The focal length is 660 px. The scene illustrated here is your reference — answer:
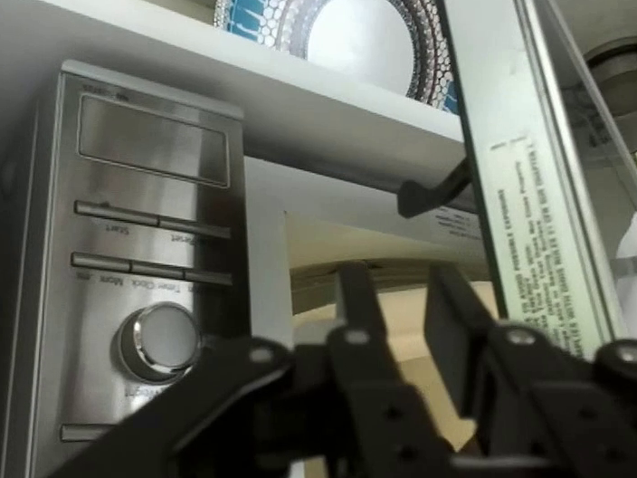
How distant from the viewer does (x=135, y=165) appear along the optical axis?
0.898ft

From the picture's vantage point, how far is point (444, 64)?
92.6cm

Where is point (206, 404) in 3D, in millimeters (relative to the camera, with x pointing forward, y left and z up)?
(104, 18, -26)

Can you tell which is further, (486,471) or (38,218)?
(38,218)

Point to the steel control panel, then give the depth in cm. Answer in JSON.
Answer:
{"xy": [154, 151], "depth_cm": 28.2}

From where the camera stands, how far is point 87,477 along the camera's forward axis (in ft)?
0.29

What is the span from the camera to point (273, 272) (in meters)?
0.34

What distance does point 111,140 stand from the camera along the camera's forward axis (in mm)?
272

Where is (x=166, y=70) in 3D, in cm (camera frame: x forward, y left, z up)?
(30.7, 7.1, 7.9)

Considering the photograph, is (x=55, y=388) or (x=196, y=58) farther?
(x=196, y=58)

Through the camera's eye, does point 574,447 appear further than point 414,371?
No

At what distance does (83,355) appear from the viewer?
0.23 meters

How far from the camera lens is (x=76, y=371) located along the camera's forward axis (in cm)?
23.0

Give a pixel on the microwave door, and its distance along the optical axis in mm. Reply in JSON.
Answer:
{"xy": [506, 88], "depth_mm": 226}

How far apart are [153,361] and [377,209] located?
208 millimetres

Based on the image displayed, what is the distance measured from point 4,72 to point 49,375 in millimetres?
151

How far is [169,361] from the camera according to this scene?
23.8 cm

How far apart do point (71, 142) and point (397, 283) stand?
257 mm

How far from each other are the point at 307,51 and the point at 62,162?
0.58 m
